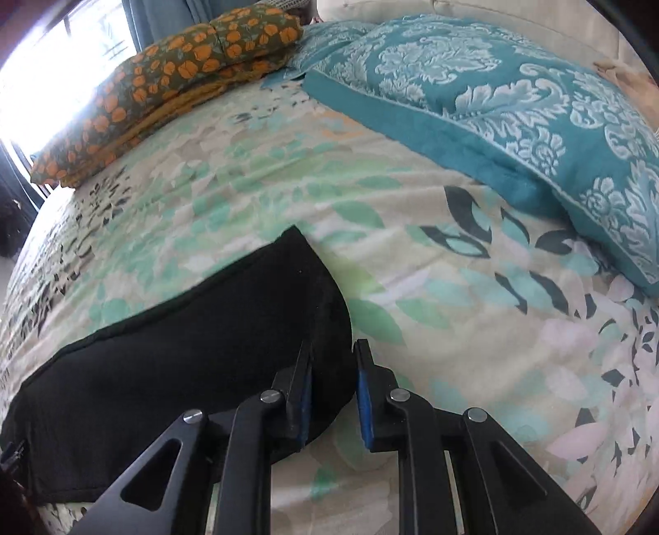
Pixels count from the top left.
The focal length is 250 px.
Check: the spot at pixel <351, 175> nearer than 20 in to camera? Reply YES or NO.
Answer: YES
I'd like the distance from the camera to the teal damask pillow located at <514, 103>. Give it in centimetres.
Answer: 12.6 cm
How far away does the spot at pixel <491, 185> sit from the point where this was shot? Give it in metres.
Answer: 0.174 m
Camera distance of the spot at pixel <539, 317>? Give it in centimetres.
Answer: 11.6 cm
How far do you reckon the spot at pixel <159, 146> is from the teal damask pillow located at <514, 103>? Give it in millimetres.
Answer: 640 mm
